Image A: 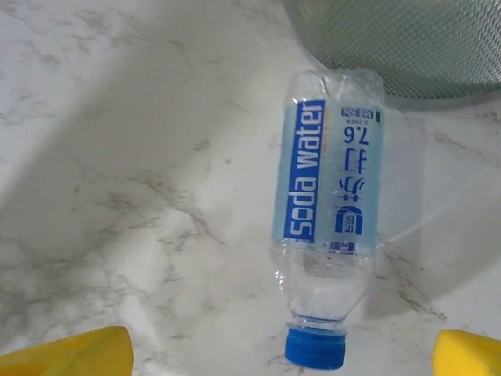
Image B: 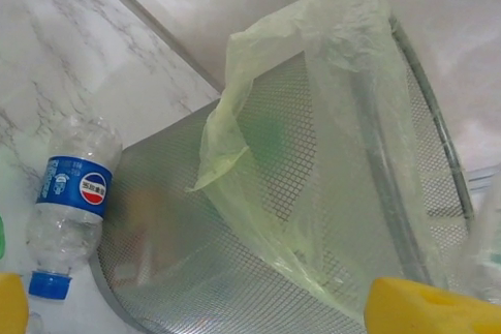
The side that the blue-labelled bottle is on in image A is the right.
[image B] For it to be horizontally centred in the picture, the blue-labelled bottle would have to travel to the right.
